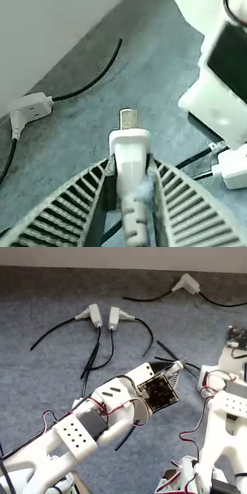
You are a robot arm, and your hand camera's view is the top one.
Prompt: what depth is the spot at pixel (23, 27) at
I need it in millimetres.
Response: 472

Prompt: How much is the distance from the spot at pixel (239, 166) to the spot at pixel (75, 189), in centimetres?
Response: 18.4

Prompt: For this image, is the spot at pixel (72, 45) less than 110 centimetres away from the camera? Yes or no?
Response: yes

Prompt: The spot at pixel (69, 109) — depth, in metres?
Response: 0.431

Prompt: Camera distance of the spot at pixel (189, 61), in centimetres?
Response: 40.6

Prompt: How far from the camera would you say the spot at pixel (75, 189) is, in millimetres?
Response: 111

